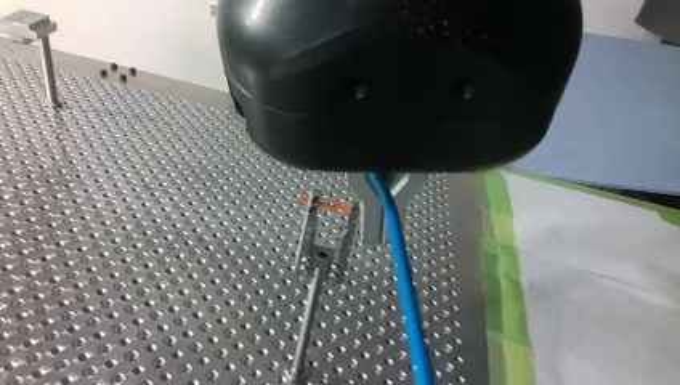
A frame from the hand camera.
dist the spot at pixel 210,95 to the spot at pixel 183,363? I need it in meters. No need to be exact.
roughly 0.47m

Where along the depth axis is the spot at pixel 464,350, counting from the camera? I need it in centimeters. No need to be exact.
Roughly 43cm from the viewpoint.

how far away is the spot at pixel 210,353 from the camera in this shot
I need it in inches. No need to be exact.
The spot at pixel 210,353 sits about 15in away.

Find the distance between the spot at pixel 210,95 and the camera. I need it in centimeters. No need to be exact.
It's about 73cm away.

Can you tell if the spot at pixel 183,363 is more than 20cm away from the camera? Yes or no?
Yes.

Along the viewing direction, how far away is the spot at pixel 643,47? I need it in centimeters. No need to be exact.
It's about 105cm away.

